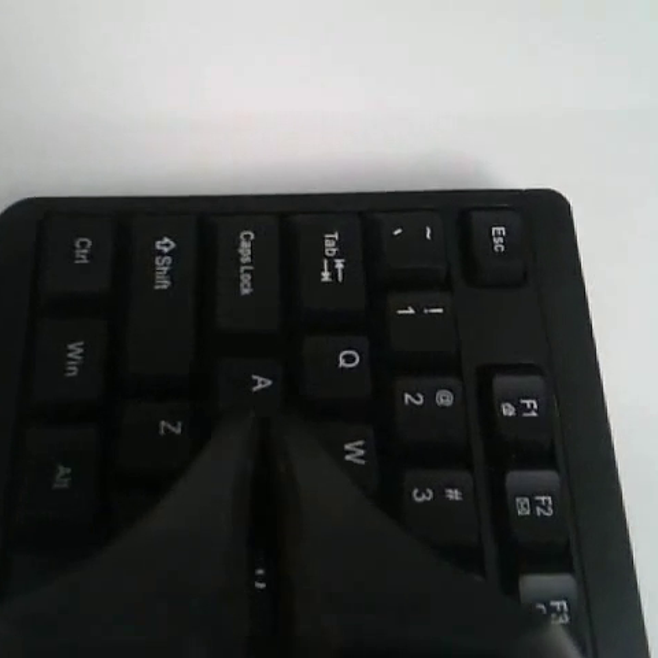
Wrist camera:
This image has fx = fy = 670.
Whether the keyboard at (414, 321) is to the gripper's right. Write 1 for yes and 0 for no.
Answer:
1
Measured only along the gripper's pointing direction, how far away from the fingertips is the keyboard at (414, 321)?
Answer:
1.4 inches
